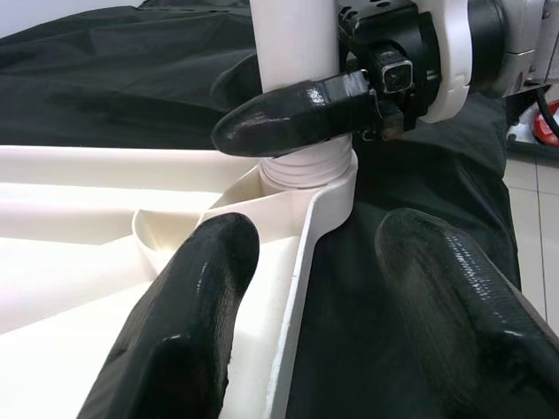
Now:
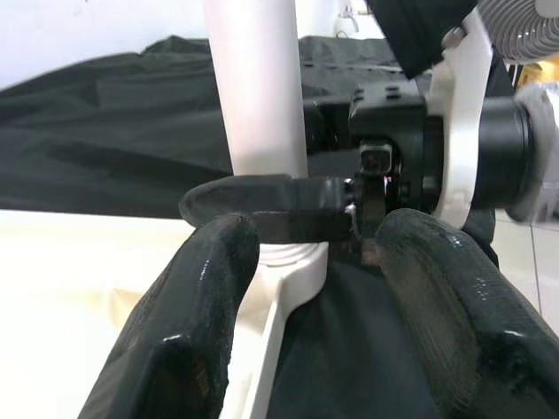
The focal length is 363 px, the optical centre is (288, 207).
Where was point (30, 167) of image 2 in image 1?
[27, 112]
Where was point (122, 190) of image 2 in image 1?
[125, 129]
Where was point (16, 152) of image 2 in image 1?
[11, 98]
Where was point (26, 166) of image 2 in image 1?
[22, 110]
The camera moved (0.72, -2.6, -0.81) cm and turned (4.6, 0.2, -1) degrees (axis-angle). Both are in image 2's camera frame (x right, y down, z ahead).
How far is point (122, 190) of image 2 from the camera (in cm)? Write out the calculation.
Same point in image 1: (125, 129)
Lens distortion: small
Without the rotation = (125, 129) rotated by (-4.6, -0.2, 1) degrees = (127, 156)
Parallax in y = 156 − 190 = -34 px
Pixels from centre = 156 − 207 = -51 px
Depth = (focal length × move down − pixels from centre × move ahead) / parallax = (363 × (-2.6) − (-51) × (-0.81)) / (-34) = (-943.8 − 41.31) / (-34) = -985.11 / (-34) = 29.0 cm
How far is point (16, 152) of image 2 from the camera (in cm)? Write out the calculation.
Same point in image 1: (11, 98)
Lens distortion: small
Without the rotation = (11, 98) rotated by (-4.6, -0.2, 1) degrees = (16, 124)
Parallax in y = 124 − 152 = -28 px
Pixels from centre = 124 − 207 = -83 px
Depth = (focal length × move down − pixels from centre × move ahead) / parallax = (363 × (-2.6) − (-83) × (-0.81)) / (-28) = (-943.8 − 67.23) / (-28) = -1011.03 / (-28) = 36.1 cm
